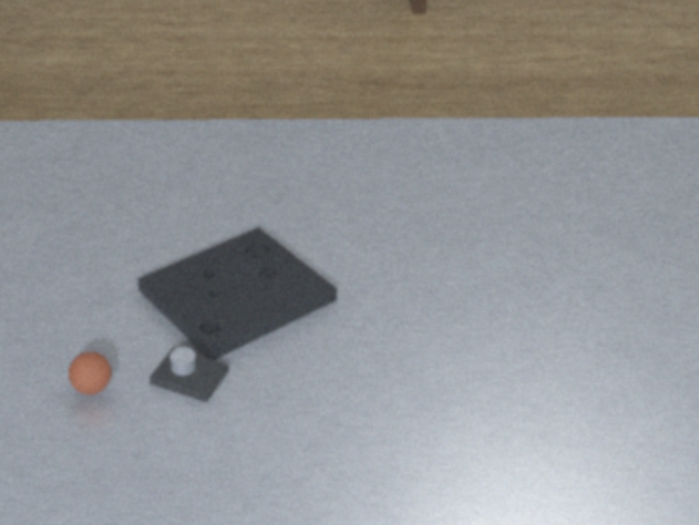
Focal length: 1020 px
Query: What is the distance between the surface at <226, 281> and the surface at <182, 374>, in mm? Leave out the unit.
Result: 138
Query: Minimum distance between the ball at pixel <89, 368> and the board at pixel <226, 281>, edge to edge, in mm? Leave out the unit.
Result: 90
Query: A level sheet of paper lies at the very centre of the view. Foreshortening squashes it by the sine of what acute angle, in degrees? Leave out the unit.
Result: 37
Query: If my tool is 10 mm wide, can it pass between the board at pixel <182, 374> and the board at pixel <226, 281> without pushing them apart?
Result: no
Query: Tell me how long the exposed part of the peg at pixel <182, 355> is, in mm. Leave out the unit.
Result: 14
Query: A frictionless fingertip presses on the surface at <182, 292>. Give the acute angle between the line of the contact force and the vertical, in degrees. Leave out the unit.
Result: 1
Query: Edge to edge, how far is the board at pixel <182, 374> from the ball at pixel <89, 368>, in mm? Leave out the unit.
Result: 34
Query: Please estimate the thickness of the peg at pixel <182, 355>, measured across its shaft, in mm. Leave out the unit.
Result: 23
